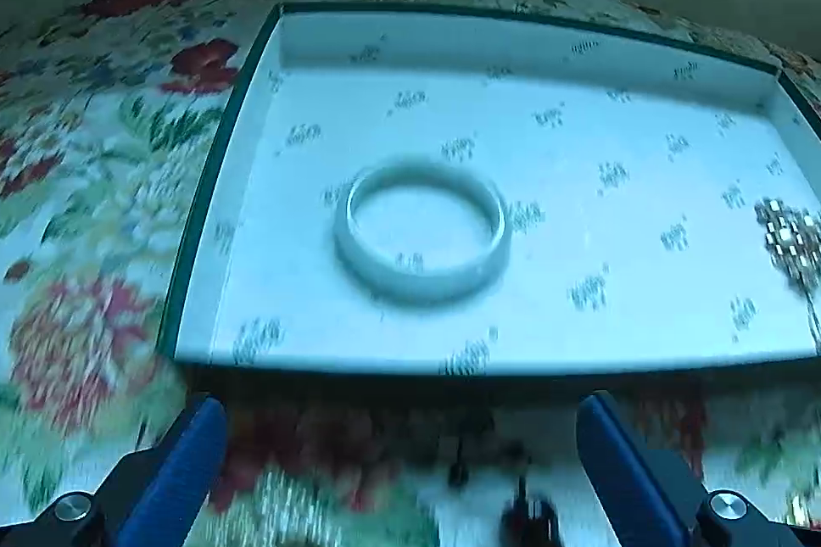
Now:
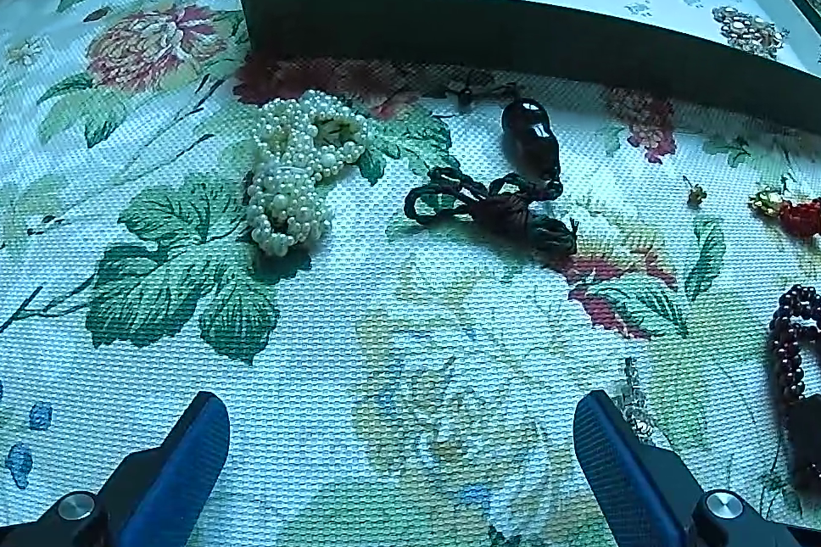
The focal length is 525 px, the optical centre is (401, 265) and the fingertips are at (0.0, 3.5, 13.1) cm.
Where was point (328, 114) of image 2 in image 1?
[291, 533]
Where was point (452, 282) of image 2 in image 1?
out of view
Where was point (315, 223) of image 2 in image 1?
out of view
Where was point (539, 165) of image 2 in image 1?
out of view
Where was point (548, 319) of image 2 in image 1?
out of view
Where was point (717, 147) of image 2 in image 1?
[750, 458]
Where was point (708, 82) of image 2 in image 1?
[746, 376]
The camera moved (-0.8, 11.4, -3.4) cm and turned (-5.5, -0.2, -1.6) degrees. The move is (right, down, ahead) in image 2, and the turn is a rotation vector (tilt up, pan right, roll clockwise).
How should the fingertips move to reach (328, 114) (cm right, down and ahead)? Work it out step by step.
Same point in image 1: (291, 533)
Lens distortion: too large to triangulate
Depth by eye ≈ 17.4 cm
Right of the camera ≈ -2.5 cm
Down from the camera ≈ -5.2 cm
From the fingertips = (right, down, depth) - fingertips = (-2.5, -5.2, 17.4) - (0.0, 3.5, 13.1) = (-2.5, -8.7, 4.3) cm
Between the fingers? no
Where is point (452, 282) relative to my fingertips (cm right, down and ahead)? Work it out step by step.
Same point in image 1: out of view, so can't triangulate
Depth by eye ≈ 15.4 cm
Right of the camera = (x - centre x) × depth / focal length = (452 - 401) × 15.4 / 525 = 1.5 cm
Down from the camera = (y - centre y) × depth / focal length = (282 - 265) × 15.4 / 525 = 0.5 cm
From the fingertips = (right, down, depth) - fingertips = (1.5, 0.5, 15.4) - (0.0, 3.5, 13.1) = (1.5, -3.0, 2.3) cm
Between the fingers? no
